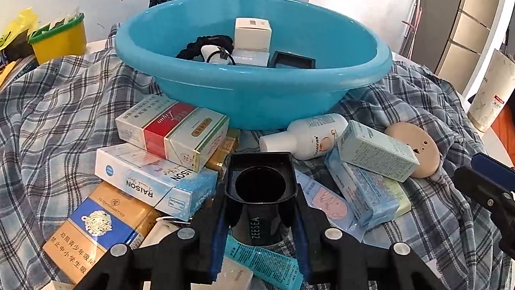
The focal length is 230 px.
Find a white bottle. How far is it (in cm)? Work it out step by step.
Location: (308, 138)
Endpoints: (300, 119), (308, 159)
Size in the image = √((308 - 300)² + (159 - 119)²) = 41 px
True size ≈ 3.7 cm
Depth = focal length × true size / size in the image = 230 × 3.7 / 41 = 20.8 cm
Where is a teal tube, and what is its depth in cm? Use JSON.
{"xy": [275, 268], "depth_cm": 13.6}
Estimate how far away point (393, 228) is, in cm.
17.0
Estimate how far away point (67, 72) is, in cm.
30.9
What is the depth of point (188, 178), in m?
0.153
